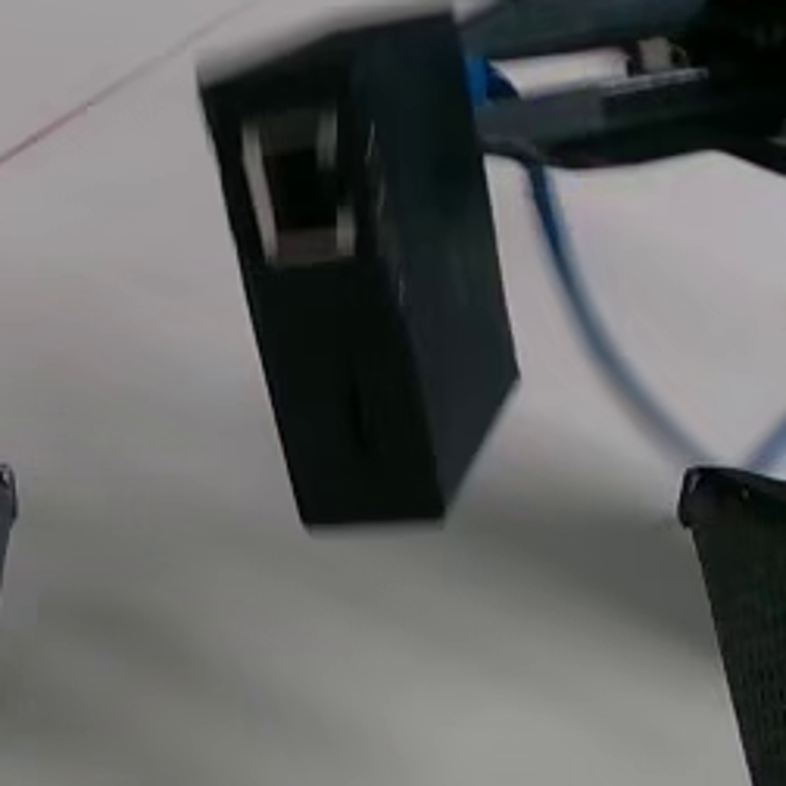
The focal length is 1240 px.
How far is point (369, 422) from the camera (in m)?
0.144
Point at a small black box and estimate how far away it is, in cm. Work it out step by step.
Position in the image: (344, 138)
Edge pixels: (324, 39), (431, 520)
Size in the image = sqrt((431 - 324)**2 + (520 - 39)**2) = 493 px
Real size ~ 5.7 cm
Distance from the camera = focal length * real size / size in the image = 1240 * 5.7 / 493 = 14.3 cm
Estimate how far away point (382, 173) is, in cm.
13.6
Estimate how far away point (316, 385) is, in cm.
14.5
